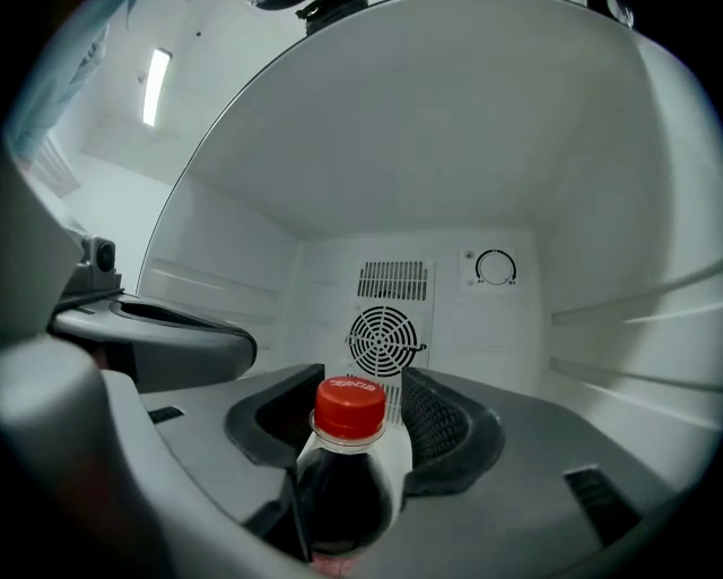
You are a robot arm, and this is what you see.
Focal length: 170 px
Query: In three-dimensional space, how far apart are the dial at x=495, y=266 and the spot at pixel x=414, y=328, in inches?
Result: 5.0 in.
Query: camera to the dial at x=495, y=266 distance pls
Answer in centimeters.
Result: 17.7 cm.
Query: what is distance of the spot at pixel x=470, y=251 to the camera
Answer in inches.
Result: 7.7 in.
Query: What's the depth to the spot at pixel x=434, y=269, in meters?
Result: 0.212 m.
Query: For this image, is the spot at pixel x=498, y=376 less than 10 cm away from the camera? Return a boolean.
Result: False
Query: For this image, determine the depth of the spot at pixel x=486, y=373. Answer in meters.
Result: 0.160 m.
